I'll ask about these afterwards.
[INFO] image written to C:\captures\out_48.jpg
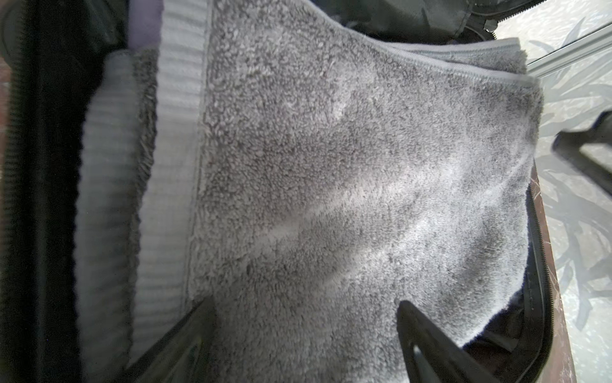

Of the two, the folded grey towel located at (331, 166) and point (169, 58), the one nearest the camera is point (169, 58).
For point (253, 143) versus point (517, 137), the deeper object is point (517, 137).
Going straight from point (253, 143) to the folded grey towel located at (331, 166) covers forty millimetres.
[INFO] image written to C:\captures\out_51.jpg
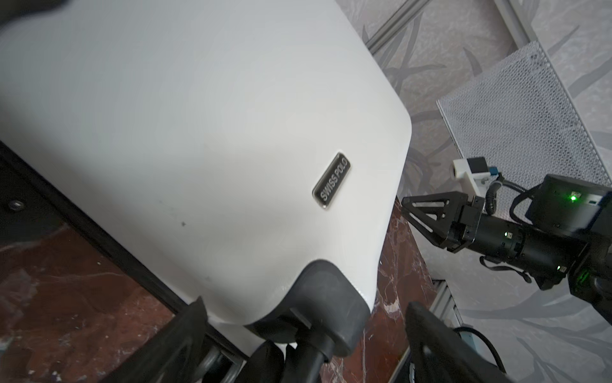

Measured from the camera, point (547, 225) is two hundred seventy millimetres away.
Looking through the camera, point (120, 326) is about two hundred twenty-eight millimetres away.
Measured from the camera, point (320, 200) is one hundred fifty-one millimetres away.
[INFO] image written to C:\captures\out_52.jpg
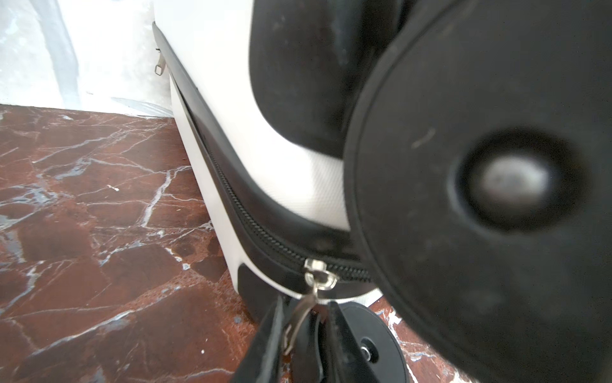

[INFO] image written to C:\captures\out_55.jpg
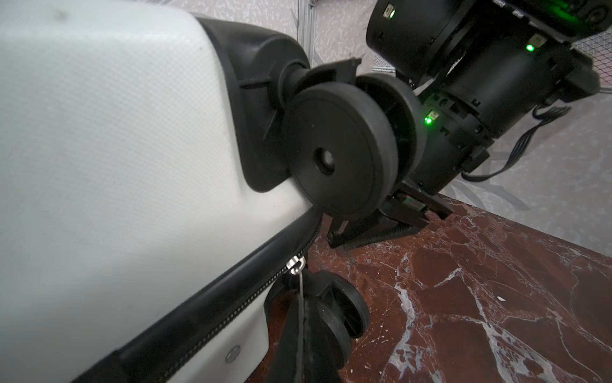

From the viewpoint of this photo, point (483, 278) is two hundred seventy-two millimetres away.
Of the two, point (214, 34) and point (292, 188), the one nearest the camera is point (214, 34).
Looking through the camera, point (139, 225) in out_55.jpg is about sixty-five millimetres away.
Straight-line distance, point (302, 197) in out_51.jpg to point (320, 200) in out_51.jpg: fifteen millimetres.
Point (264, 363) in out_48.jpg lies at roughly eighty-nine millimetres from the camera.
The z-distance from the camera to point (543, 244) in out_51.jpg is two hundred eighty-one millimetres.
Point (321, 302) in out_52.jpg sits ninety-four millimetres from the camera.
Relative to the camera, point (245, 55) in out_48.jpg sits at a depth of ninety millimetres.
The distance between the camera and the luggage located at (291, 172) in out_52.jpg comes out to seventy-one millimetres.
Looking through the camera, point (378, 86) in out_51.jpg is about two hundred fifty millimetres away.
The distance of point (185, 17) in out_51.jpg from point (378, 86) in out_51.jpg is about two hundred one millimetres.
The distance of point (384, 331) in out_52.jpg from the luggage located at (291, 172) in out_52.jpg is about one hundred twenty-nine millimetres.
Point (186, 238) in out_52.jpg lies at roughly one hundred ninety-three millimetres from the camera.
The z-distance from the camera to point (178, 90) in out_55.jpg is sixty-four millimetres.
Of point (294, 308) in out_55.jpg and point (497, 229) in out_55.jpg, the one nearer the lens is point (294, 308) in out_55.jpg.
